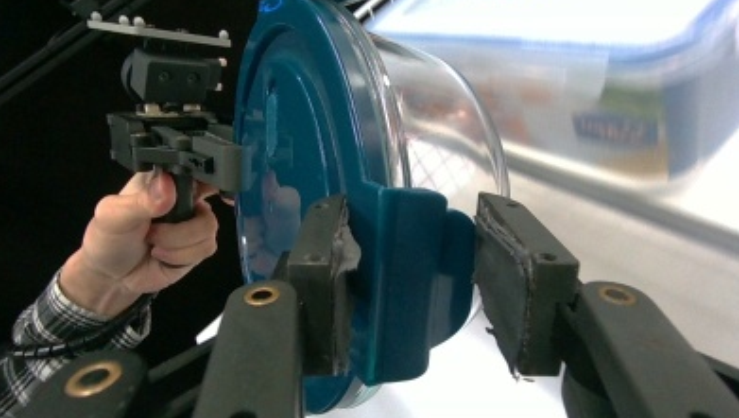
[INFO] camera proximity the point at (129, 218) vs the point at (222, 163): The point at (222, 163)
[INFO] camera proximity the point at (210, 278) vs the point at (499, 59): The point at (499, 59)
[INFO] camera proximity the point at (696, 197) vs the point at (191, 55): The point at (696, 197)
[INFO] camera-to-point at (596, 133) distance: 15.6 cm
